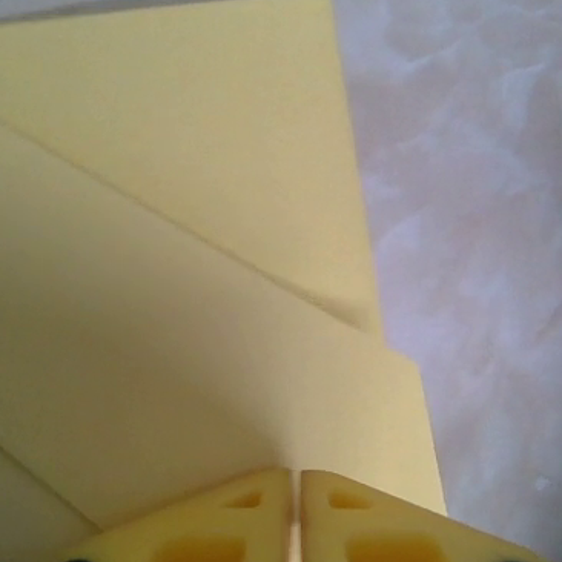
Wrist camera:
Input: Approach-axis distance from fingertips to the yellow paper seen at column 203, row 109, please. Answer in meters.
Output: 0.018
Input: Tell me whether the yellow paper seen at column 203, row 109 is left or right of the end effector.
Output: left
